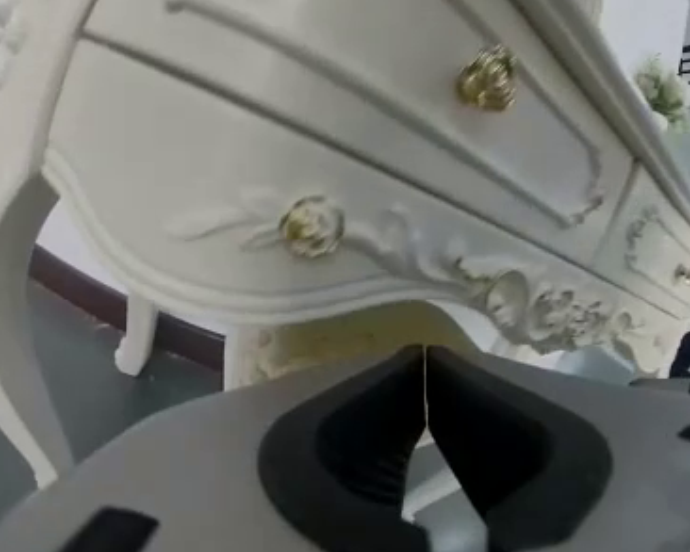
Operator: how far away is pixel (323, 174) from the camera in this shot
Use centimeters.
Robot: Around 11.9 centimeters.
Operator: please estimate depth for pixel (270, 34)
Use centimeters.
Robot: Depth: 8.8 centimeters.
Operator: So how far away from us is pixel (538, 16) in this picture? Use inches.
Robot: About 3.6 inches from the camera.
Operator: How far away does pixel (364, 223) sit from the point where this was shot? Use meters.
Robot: Approximately 0.133 meters.
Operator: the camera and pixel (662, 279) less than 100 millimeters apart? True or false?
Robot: False
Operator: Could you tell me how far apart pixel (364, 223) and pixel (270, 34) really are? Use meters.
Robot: Estimated: 0.091 meters.
